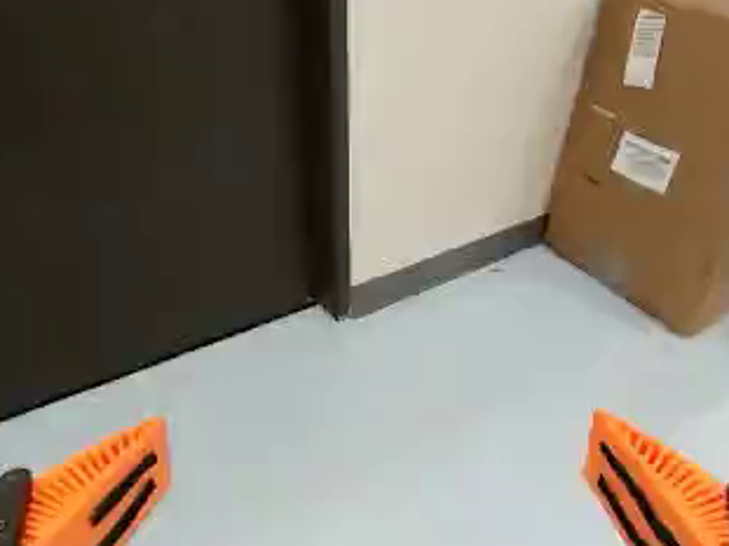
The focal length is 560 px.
> What's the as-the-crow-flies distance from the open cardboard box at (683, 148) to point (52, 385)? A rough figure will do. Reply in plain English.
Around 144 centimetres.
> Tell me how far into the scene the open cardboard box at (683, 148) sits, measured from the camera. A rough figure will do. Reply in plain English.
Roughly 119 centimetres.
> What distance is point (284, 66) from the camera at? A rough figure will do. Reply in plain English.
It's roughly 108 centimetres from the lens.
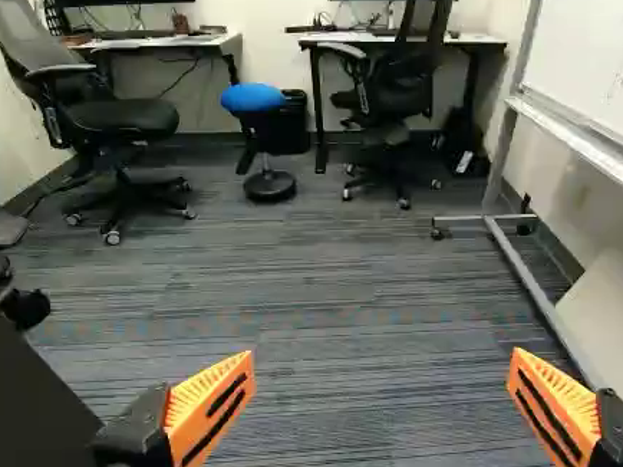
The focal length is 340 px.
> What's the as-the-crow-flies distance from the office chair at (395, 94) to the blue stool at (254, 96)? A rough figure will do. Reply in plain English.
Around 71 centimetres.
> Tell me how far into the scene the office chair at (395, 94) sits, measured from the camera. A rough figure will do. Reply in plain English.
Roughly 182 centimetres.
> What distance is point (82, 334) from the camera at? A rough figure will do. Reply in plain English.
It's roughly 141 centimetres from the lens.
